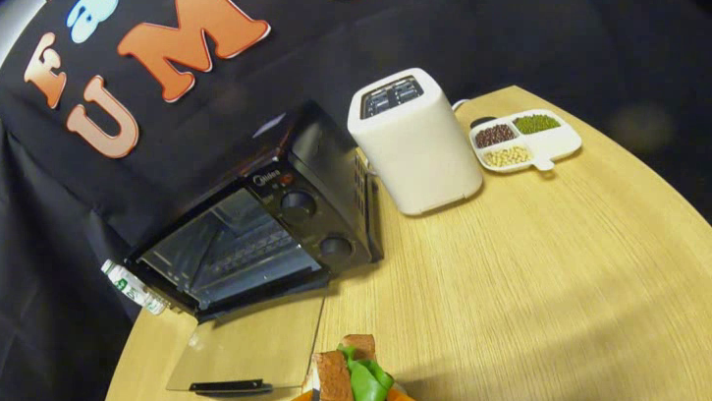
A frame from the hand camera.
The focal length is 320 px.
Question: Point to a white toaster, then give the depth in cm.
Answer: (415, 144), 35cm

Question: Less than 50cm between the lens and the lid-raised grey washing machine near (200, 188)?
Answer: I can't see the lid-raised grey washing machine here.

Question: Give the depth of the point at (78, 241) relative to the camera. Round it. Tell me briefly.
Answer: Roughly 87cm.

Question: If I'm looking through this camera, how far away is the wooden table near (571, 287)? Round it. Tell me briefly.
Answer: Roughly 23cm.

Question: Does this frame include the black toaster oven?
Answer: Yes.

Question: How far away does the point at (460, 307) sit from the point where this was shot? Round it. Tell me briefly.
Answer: I'd say 28cm.

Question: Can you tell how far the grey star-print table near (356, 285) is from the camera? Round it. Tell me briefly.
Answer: I can't see the grey star-print table here.

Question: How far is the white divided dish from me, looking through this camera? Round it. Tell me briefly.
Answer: Close to 42cm.

